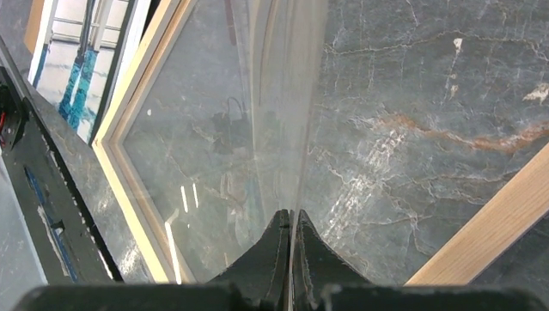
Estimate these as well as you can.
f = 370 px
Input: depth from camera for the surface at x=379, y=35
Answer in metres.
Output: 0.224 metres
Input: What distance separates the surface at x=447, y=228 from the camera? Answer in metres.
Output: 0.183 metres
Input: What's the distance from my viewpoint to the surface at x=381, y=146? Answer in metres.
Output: 0.213 metres
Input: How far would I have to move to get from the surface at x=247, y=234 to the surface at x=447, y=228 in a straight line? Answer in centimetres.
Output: 14.2 centimetres
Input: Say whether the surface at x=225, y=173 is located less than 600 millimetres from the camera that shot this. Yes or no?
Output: Yes
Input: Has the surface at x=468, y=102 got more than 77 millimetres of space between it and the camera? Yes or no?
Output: Yes
